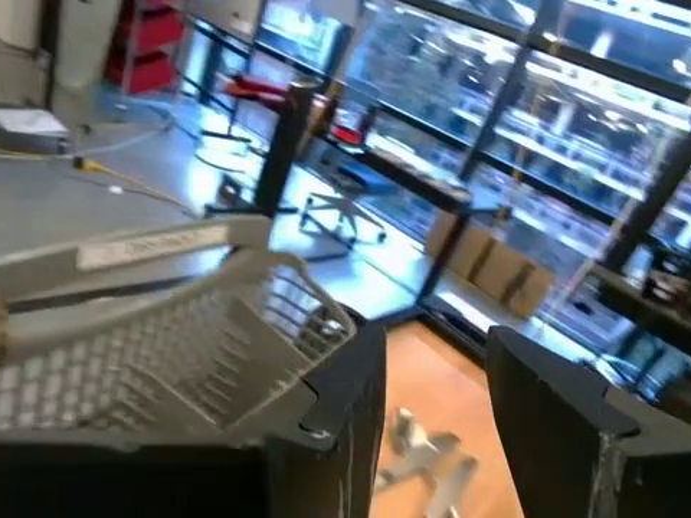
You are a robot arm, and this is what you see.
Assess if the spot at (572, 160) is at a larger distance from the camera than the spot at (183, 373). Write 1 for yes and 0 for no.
1
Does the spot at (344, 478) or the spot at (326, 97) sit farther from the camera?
spot at (326, 97)
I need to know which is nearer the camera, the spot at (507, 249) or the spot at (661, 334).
spot at (661, 334)
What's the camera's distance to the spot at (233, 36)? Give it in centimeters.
383
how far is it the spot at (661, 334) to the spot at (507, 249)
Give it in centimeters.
241
